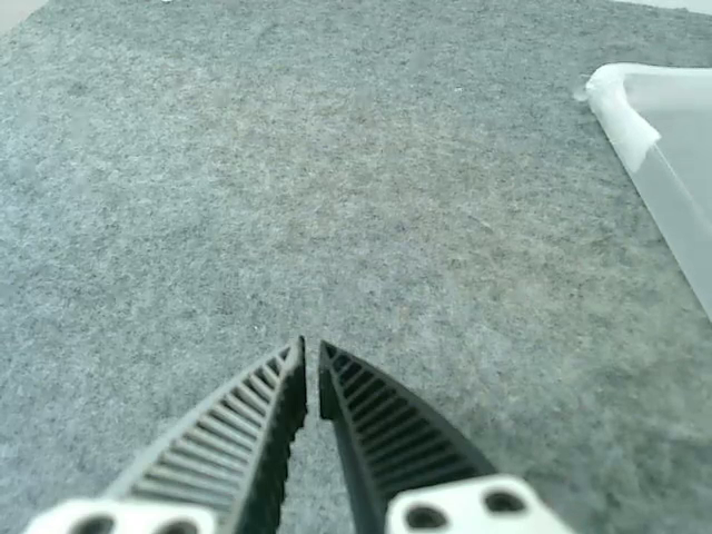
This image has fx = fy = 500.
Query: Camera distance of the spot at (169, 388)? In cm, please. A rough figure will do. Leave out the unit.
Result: 22
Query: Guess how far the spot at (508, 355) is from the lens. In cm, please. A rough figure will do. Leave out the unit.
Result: 22
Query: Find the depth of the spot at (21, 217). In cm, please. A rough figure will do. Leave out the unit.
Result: 27
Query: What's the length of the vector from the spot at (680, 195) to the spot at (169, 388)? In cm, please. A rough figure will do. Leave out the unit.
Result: 27
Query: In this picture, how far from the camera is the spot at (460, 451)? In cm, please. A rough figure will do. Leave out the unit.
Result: 9
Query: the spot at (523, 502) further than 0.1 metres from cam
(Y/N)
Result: N
